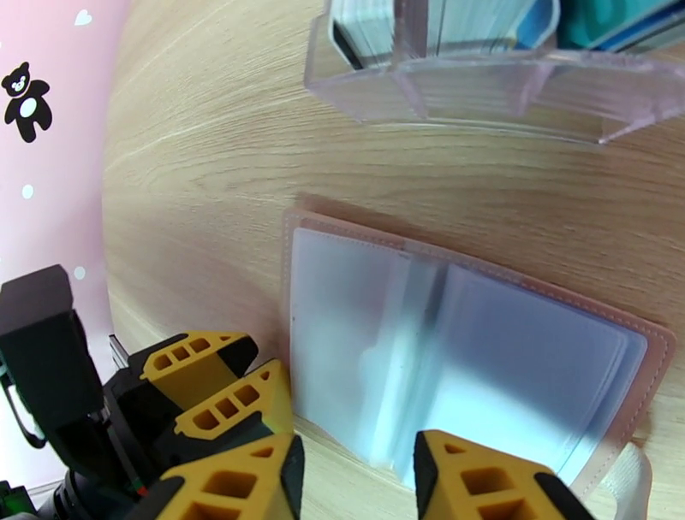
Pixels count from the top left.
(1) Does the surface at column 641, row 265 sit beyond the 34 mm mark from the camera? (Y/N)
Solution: Y.
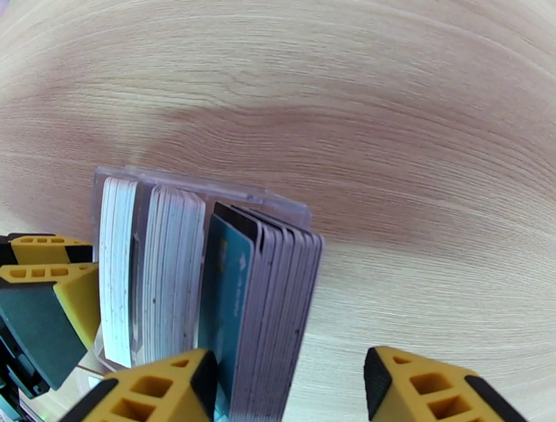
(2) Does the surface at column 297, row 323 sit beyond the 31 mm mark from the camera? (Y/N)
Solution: Y.
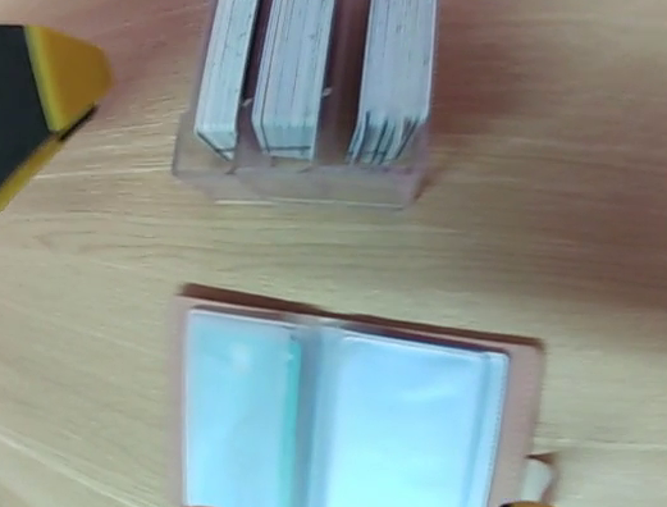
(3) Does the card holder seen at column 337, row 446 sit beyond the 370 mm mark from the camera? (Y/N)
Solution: N.
